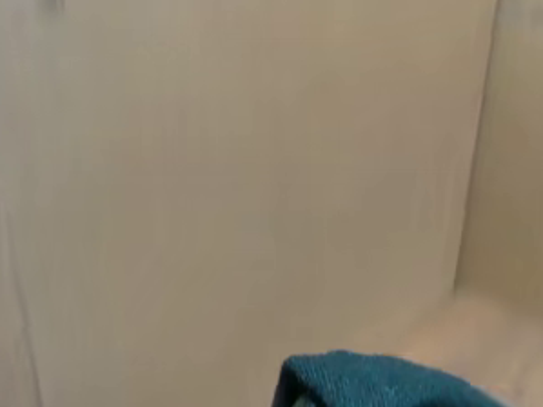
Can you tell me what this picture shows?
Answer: It's a blurry close view of a smooth beige panel-like surface with a dark line toward the right, and a piece of dark teal, textured fabric poking up from the bottom edge.
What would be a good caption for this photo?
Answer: A dark teal fabric item in front of a plain beige surface.
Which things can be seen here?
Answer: A large beige surface, another beige surface beyond a dark line on the right, and some dark teal fabric at the bottom.
Find the depth of point <186, 324>. Give it in inches.
Answer: about 20.3 inches
